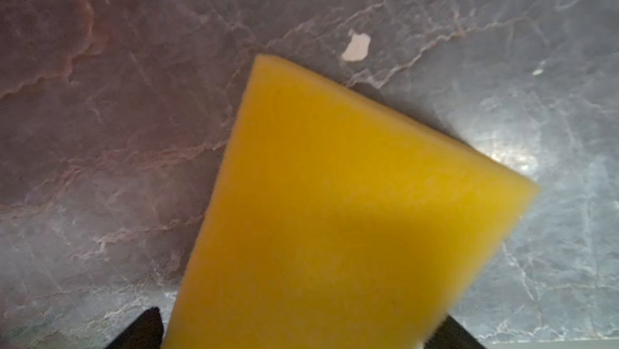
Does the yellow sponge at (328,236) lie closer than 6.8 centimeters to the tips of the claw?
Yes.
